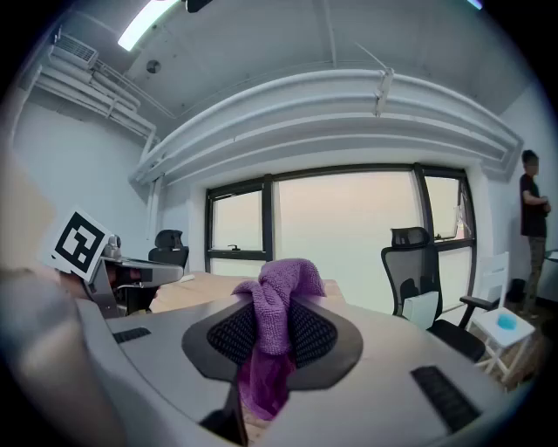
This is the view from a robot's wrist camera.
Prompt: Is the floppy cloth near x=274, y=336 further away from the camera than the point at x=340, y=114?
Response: No.

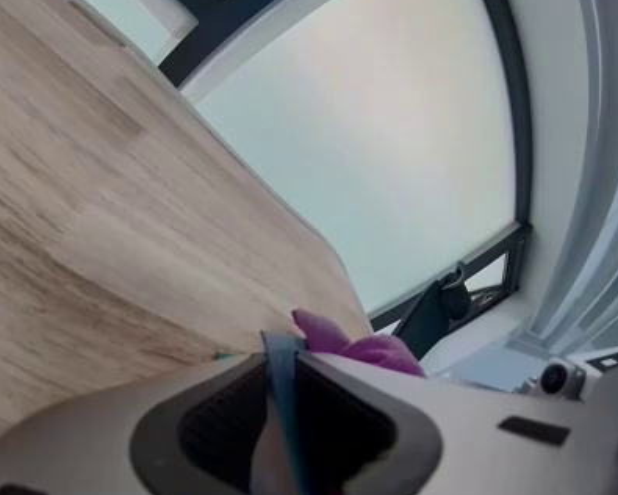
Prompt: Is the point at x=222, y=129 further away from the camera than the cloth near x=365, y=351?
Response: Yes.

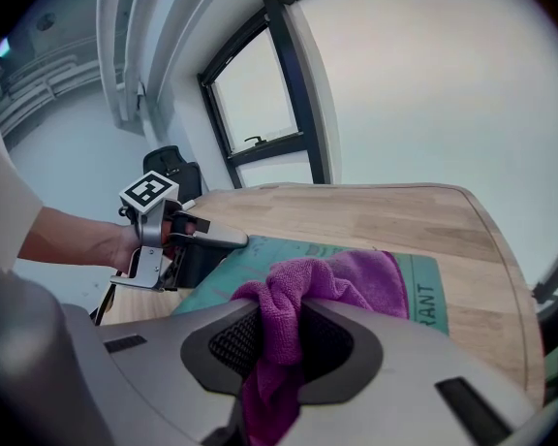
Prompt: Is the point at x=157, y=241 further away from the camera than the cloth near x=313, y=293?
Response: Yes.

